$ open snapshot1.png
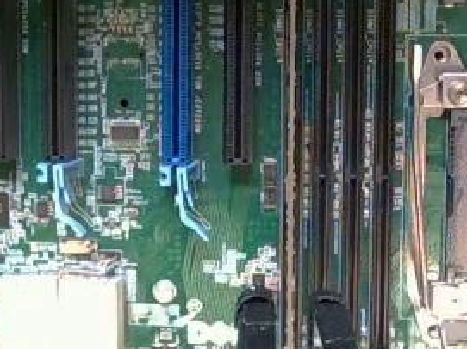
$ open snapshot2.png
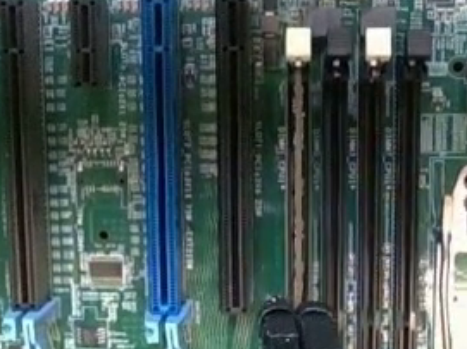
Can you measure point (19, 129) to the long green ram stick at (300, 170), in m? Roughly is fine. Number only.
0.08
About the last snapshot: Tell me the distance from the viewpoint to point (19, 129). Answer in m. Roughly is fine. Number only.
0.19
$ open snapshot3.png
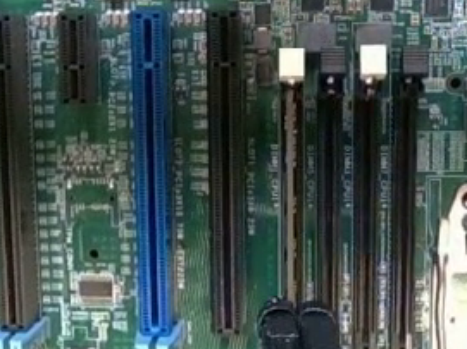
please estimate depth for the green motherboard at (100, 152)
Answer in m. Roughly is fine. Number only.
0.20
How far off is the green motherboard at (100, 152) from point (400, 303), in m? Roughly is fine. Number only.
0.10
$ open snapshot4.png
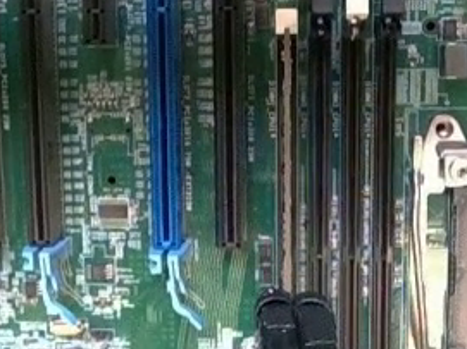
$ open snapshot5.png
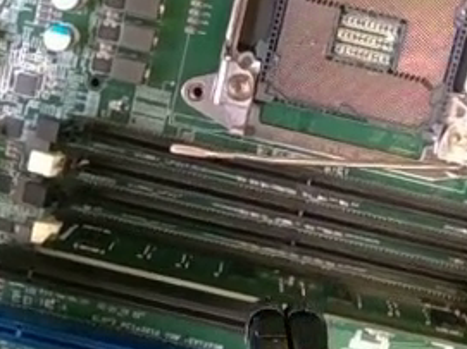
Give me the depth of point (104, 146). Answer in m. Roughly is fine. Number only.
0.21
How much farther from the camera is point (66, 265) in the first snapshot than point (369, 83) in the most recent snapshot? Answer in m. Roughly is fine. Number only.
0.03
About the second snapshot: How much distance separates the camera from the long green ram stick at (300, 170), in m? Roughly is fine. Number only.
0.19
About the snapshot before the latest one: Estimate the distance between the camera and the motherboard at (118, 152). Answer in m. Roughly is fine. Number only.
0.22
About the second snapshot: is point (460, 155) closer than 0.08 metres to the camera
No
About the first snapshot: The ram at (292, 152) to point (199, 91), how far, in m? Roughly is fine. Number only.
0.04
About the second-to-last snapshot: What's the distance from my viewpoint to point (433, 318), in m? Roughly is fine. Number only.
0.22
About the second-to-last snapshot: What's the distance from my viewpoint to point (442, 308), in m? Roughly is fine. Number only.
0.22
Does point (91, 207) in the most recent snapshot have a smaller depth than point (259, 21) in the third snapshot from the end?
No
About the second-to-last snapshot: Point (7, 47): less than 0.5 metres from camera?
Yes
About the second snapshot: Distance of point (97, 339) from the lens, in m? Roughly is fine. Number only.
0.21
